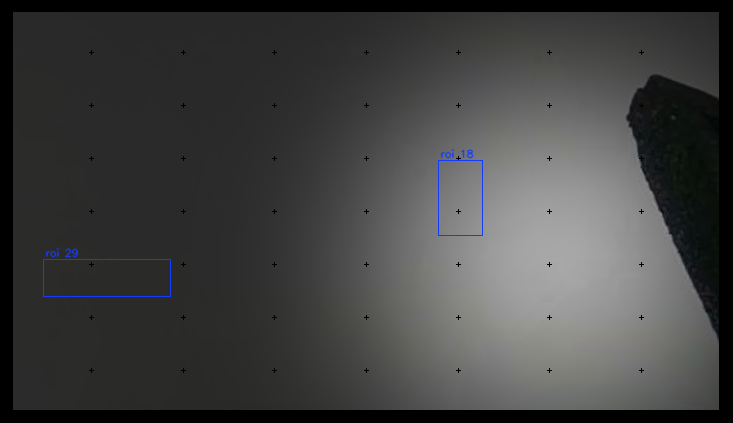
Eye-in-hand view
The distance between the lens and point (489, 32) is 43.8 centimetres.
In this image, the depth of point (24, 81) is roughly 37.7 centimetres.
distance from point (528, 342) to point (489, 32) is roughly 17.7 centimetres
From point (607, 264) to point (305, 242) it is 11.3 centimetres.
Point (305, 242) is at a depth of 33.7 centimetres.
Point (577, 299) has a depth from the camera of 33.6 centimetres.
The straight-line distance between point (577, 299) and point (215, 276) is 13.2 centimetres.
